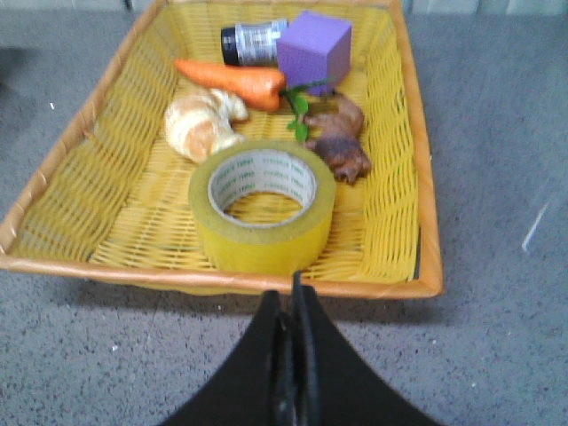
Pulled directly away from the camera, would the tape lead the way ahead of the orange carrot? No.
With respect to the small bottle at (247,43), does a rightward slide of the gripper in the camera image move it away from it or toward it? Away from it.
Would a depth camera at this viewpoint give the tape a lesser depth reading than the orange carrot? Yes.
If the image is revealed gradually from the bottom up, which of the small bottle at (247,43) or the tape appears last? The small bottle.
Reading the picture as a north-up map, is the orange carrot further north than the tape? Yes.
